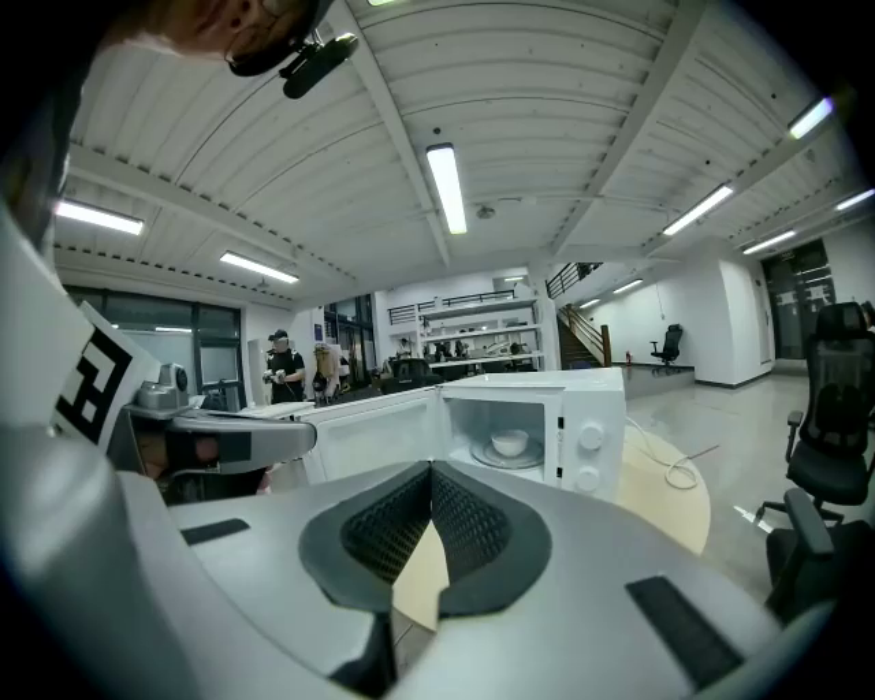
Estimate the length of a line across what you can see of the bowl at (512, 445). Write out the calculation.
Actual span ~ 9.2 cm
Edges: (491, 443), (527, 443)
Apparent span = 527 - 491 = 36 px
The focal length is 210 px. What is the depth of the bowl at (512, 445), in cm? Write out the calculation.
Distance = focal length * actual span / apparent span = 210 * 9.2 / 36 = 53.7 cm
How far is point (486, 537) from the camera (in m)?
0.061
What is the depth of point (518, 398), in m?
0.399
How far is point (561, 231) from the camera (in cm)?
261.7
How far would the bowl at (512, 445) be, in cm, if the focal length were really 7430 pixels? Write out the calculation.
Distance = focal length * actual span / apparent span = 7430 * 9.2 / 36 = 1898.8 cm
